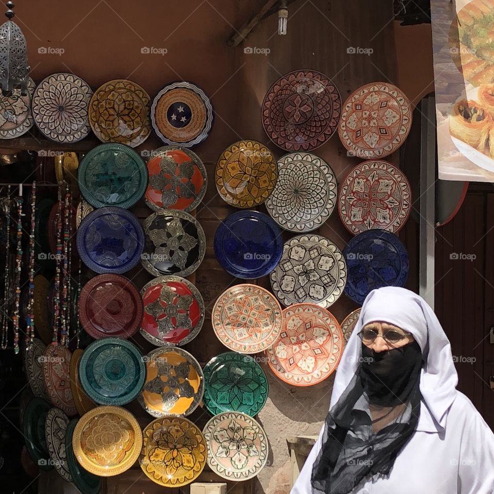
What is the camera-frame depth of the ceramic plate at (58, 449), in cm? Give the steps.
Edges: (59, 408), (62, 477)
Physical size across the line of sight ≈ 37.2 cm
Apparent size = √((62 - 59)² + (477 - 408)²) = 69 px
Focal length ≈ 690 px
Distance from the camera = focal length · physical size / apparent size = 690 · 37.2 / 69 = 372.0 cm
